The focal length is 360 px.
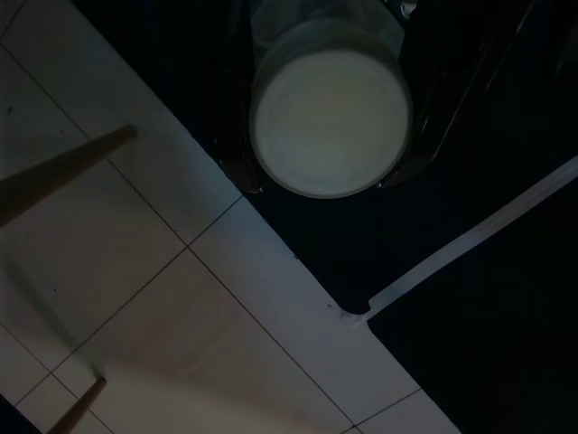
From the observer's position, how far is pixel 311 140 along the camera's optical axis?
7.6cm

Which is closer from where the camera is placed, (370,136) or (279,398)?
(370,136)

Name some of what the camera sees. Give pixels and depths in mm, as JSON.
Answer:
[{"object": "round white container", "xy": [330, 121], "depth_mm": 74}]

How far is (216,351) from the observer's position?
920 millimetres

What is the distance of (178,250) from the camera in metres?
0.867

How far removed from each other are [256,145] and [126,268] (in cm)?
92.9

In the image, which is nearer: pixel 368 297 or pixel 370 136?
pixel 370 136

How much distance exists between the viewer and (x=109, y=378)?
1.016 m

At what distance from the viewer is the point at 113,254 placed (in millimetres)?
899

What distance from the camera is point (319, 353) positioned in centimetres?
87.0

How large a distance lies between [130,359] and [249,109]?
42.49 inches

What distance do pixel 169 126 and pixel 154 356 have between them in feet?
1.988

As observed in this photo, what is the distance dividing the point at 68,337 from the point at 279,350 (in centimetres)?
61.4

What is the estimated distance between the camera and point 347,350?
85.3 cm

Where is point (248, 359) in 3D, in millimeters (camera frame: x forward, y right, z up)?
(910, -104, -345)

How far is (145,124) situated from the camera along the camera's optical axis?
0.806 meters

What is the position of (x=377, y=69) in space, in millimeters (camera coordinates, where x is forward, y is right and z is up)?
(68, 17, 29)

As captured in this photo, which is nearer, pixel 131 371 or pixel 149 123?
pixel 149 123
